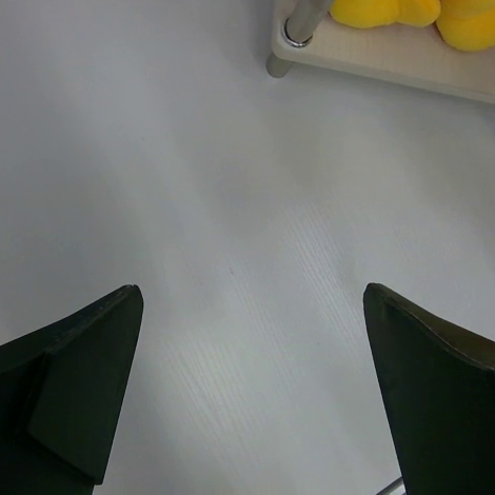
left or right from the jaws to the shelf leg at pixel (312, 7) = right
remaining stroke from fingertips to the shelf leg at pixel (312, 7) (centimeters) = 27
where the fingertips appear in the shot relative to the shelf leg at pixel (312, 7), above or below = below
